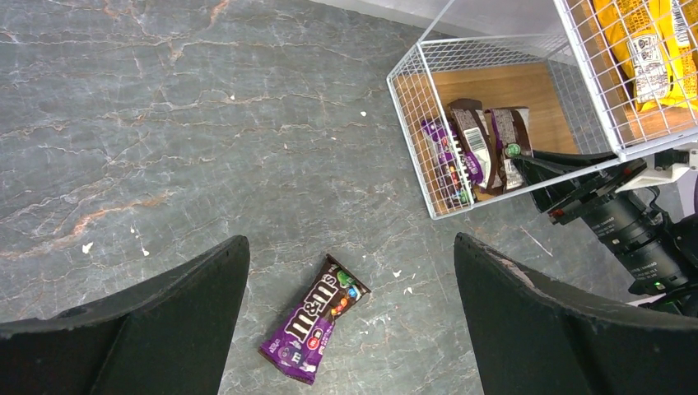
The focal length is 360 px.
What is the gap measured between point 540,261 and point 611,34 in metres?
0.347

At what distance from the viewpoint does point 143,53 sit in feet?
1.225

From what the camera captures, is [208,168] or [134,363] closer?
[134,363]

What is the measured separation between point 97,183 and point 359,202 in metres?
0.267

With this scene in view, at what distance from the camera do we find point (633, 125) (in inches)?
9.28

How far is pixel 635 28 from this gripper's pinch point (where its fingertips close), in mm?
239

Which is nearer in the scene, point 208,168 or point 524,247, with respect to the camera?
point 208,168

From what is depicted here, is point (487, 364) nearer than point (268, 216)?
Yes

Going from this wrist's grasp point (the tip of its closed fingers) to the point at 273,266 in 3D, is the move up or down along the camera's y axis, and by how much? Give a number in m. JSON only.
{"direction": "down", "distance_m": 0.053}

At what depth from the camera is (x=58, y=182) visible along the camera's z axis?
32.4 cm

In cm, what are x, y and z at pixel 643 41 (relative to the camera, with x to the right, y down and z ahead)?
(18.6, -10.1, 22.6)

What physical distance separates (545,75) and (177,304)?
63.9 cm

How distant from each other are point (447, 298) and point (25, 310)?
420mm

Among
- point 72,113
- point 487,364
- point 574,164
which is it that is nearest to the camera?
point 487,364

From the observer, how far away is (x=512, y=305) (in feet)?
0.308

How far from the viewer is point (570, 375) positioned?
0.228 ft

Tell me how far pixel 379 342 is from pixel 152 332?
35.6 centimetres

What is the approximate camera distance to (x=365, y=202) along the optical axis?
428 mm

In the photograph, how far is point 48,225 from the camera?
1.034 ft

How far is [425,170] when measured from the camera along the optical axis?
0.459 m

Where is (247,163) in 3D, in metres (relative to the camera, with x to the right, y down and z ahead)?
(-0.117, -0.039, 0.388)

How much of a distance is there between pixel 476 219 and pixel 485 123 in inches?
5.06

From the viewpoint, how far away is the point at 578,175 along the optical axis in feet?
1.145

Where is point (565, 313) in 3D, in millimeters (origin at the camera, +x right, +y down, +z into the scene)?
(43, 23, 71)

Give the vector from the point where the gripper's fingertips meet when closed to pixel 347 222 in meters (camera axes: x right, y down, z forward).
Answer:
(-0.006, 0.009, 0.266)

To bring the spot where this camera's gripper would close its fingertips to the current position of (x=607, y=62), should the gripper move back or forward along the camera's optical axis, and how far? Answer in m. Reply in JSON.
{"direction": "forward", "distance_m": 0.090}

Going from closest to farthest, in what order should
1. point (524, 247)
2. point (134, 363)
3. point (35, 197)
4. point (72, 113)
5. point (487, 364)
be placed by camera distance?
point (134, 363), point (487, 364), point (35, 197), point (72, 113), point (524, 247)
